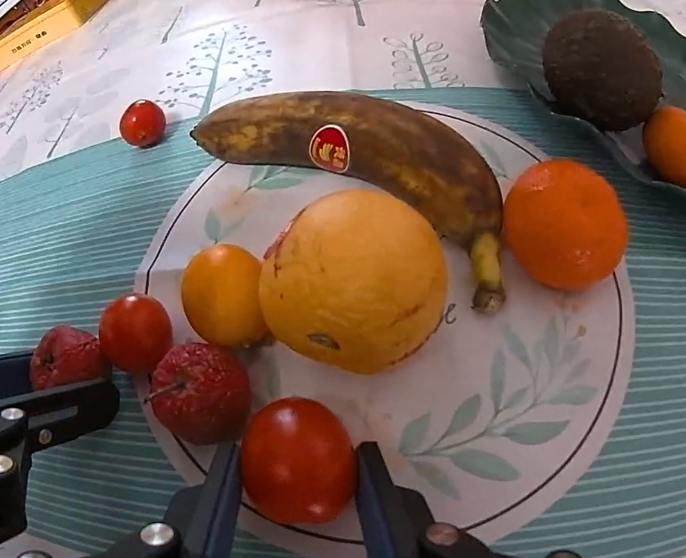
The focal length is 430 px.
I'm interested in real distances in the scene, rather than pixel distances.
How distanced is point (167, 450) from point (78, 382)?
0.131ft

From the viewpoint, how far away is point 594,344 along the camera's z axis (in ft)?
0.44

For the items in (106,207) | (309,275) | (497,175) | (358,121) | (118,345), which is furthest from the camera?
(106,207)

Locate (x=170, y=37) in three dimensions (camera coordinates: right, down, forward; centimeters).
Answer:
(-14.2, -21.9, 30.8)

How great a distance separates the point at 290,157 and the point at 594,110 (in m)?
0.14

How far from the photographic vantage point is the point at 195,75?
0.26m

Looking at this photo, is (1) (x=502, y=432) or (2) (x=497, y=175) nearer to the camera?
(1) (x=502, y=432)

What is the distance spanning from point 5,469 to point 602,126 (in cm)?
24.2

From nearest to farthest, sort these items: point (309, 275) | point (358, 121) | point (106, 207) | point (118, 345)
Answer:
point (309, 275) → point (118, 345) → point (358, 121) → point (106, 207)

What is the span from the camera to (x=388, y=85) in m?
0.22

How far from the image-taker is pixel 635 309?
5.42 inches

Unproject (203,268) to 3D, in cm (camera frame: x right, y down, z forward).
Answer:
(-4.6, -0.4, 13.5)

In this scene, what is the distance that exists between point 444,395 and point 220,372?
0.07 meters

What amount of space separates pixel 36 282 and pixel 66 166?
3.71 inches

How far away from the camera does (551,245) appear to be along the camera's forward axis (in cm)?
12.6

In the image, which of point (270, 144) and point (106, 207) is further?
point (106, 207)

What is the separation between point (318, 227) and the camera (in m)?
0.11

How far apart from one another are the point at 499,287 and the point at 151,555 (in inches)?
5.00

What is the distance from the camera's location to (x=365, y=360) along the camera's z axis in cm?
11.3

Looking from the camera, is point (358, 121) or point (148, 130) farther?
point (148, 130)

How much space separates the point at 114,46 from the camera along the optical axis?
33.1cm

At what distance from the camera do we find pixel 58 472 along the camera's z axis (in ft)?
0.42

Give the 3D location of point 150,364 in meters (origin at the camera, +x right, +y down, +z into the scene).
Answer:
(-0.068, 0.029, 0.137)
